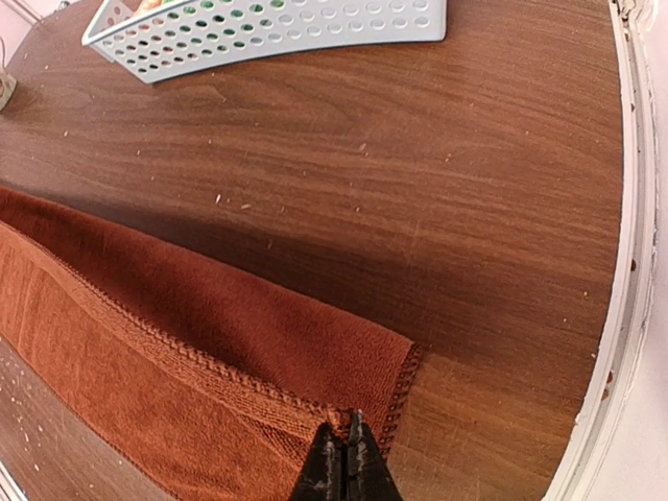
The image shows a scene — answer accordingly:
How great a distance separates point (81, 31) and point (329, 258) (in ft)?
1.84

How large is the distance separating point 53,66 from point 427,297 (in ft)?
2.04

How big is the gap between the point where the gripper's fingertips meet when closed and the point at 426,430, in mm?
91

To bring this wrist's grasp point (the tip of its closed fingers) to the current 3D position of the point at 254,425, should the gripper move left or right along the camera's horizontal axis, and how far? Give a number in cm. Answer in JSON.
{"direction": "left", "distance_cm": 4.9}

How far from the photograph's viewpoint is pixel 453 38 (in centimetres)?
21.3

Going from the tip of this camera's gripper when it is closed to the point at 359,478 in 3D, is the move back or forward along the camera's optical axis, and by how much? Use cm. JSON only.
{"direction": "back", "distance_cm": 2.8}

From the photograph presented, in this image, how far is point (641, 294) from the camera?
0.18 metres

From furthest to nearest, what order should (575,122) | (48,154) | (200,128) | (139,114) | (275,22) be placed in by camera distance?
(48,154), (139,114), (200,128), (275,22), (575,122)

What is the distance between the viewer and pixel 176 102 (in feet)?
0.85

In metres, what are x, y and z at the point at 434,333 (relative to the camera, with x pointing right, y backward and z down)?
(0.049, -0.174, 0.044)

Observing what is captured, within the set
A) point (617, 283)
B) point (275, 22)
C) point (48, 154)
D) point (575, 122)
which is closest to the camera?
point (617, 283)

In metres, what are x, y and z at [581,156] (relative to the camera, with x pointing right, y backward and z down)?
(0.146, -0.174, -0.056)

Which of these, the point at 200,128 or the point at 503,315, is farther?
the point at 200,128

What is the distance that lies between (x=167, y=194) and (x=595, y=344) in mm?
292

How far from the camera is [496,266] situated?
0.17 m

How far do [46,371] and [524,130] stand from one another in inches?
16.88

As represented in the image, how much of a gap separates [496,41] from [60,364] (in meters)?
0.44

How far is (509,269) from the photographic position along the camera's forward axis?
171 mm

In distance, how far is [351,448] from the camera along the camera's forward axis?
0.256 feet

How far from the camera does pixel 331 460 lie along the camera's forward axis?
0.07 meters

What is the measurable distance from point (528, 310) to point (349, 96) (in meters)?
0.17

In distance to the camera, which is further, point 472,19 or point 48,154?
point 48,154

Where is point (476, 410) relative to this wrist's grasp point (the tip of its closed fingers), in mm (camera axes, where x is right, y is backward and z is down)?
(69, -67, 28)

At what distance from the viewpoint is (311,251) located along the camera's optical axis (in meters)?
0.20

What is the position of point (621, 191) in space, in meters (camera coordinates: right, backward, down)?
(0.169, -0.163, -0.034)

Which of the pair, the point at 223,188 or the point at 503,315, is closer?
the point at 503,315

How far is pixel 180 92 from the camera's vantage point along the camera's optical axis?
26.4 cm
